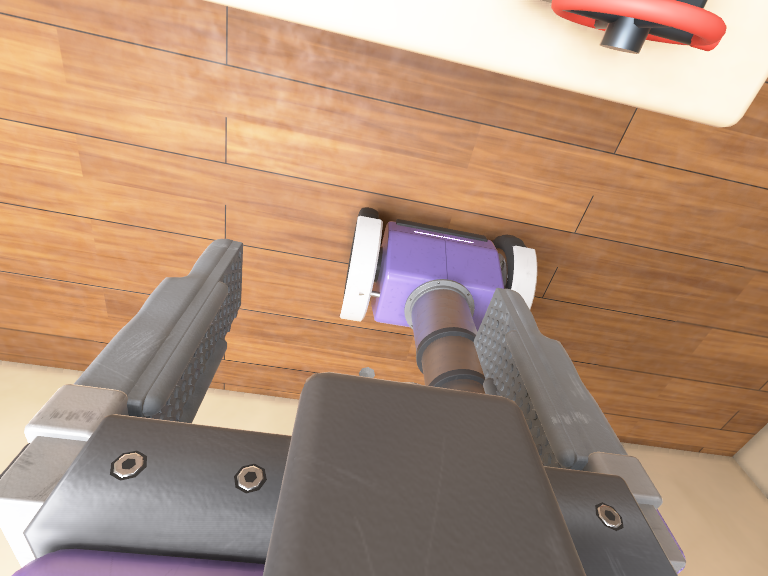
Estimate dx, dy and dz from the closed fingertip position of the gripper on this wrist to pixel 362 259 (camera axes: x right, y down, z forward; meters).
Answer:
(-0.052, -0.080, 0.944)

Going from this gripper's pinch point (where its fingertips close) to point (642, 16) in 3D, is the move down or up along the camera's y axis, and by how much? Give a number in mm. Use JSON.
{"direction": "up", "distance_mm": 213}

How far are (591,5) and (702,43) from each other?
0.118m

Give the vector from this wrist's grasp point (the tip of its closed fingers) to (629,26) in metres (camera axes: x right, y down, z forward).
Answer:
(0.223, -0.234, 0.201)

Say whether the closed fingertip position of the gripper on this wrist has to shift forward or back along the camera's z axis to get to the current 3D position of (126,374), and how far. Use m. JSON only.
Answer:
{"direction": "back", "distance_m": 0.073}

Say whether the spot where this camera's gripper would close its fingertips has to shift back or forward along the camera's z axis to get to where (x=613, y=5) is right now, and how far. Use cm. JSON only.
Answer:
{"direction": "forward", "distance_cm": 16.1}

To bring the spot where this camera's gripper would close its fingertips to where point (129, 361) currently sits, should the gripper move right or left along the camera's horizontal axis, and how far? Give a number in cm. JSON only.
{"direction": "left", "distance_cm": 4.9}

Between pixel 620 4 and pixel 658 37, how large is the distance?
130 mm

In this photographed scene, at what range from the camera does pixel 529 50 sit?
19.47 inches

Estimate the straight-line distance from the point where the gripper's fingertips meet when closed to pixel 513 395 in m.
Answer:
0.064

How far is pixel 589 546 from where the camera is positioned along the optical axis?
6.5cm

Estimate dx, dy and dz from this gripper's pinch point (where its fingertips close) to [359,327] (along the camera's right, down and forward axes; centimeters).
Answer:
(-9.3, 15.6, 148.4)

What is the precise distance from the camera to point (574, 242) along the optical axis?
4.780 feet

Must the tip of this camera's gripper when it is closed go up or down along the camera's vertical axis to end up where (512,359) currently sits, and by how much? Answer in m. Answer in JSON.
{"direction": "down", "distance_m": 0.020}

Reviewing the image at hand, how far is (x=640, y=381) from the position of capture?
6.012ft

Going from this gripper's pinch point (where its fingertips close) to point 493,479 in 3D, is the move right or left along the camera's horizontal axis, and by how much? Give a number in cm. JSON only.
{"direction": "right", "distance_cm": 1.9}

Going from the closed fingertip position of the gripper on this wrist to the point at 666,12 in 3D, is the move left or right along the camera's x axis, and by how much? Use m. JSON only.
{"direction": "right", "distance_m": 0.220}

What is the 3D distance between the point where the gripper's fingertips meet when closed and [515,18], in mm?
479

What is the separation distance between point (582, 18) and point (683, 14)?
130mm

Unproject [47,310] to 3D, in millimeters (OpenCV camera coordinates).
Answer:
(-1299, 87, 1571)
